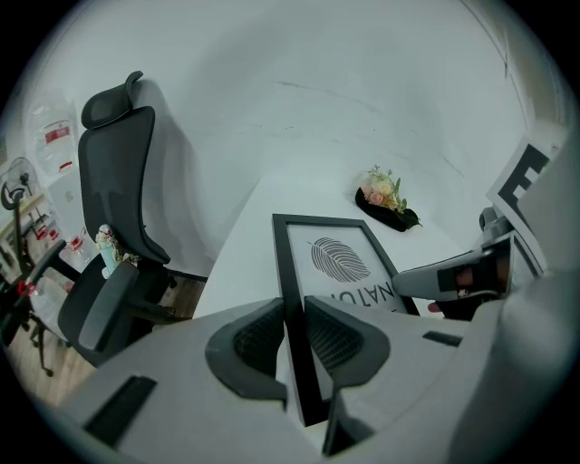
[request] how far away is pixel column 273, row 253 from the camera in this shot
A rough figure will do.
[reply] ~20 cm
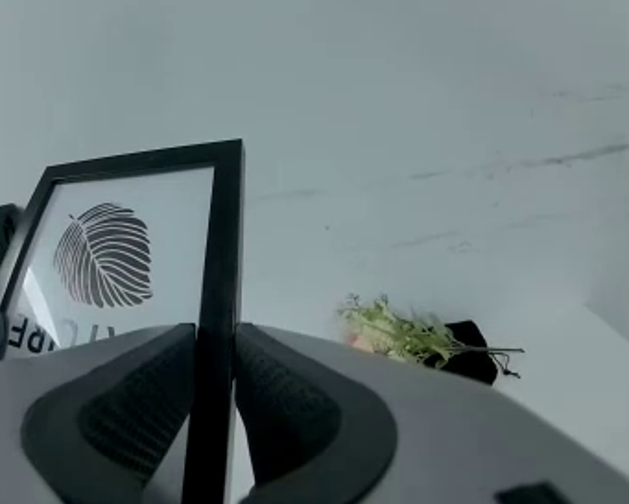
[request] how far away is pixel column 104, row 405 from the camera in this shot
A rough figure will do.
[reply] ~5 cm
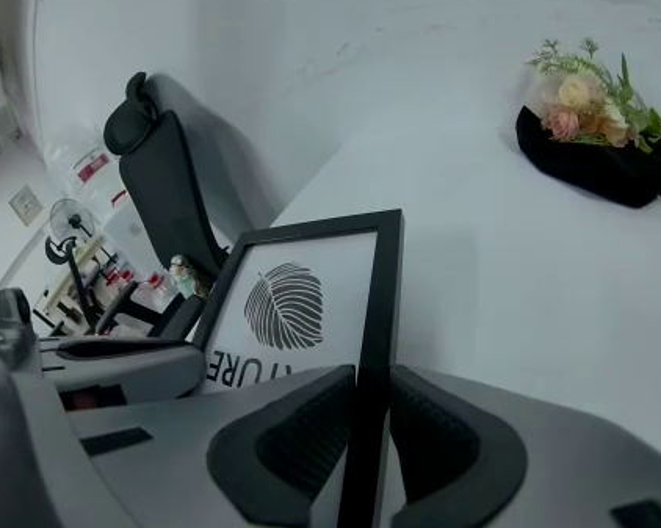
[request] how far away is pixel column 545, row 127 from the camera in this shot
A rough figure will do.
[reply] ~20 cm
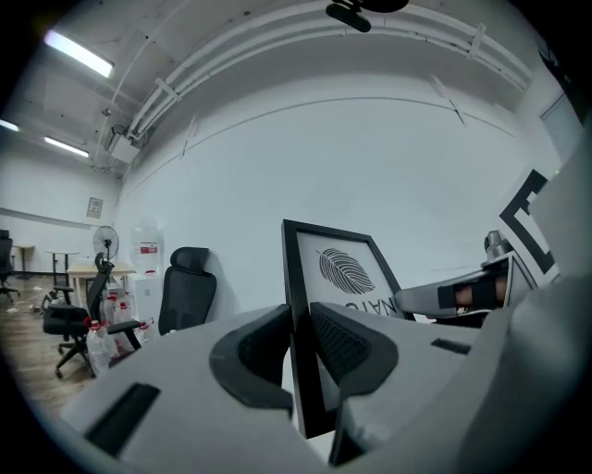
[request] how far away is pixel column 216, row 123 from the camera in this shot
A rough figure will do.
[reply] ~103 cm
